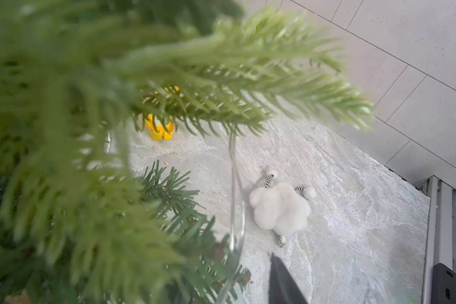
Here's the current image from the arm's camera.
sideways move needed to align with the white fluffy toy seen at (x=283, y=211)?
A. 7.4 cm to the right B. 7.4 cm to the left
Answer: A
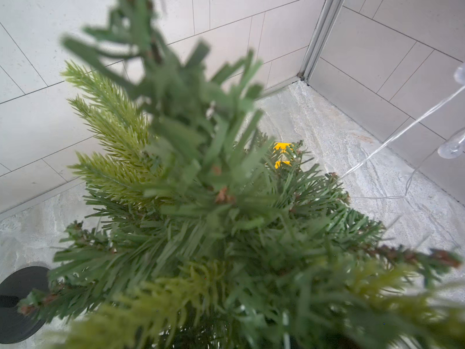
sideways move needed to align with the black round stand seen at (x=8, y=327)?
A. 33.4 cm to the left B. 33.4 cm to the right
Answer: A
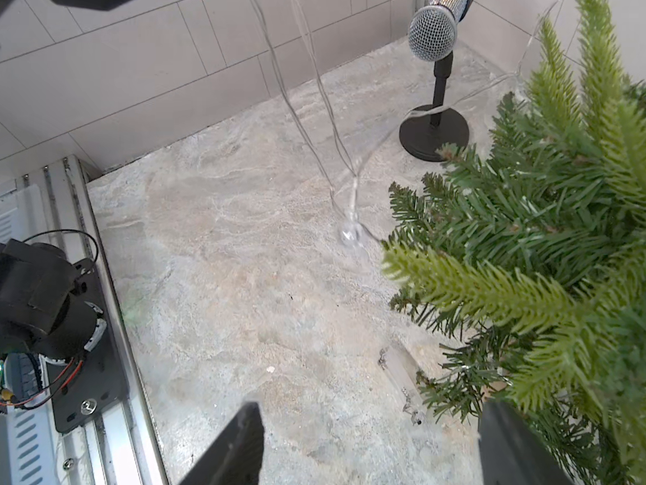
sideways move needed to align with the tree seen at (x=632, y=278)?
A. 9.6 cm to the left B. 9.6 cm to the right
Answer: B
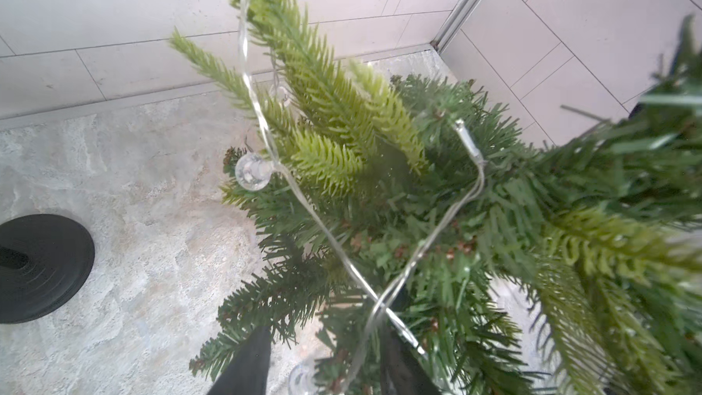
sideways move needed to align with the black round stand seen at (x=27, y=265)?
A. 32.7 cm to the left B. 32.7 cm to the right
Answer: A
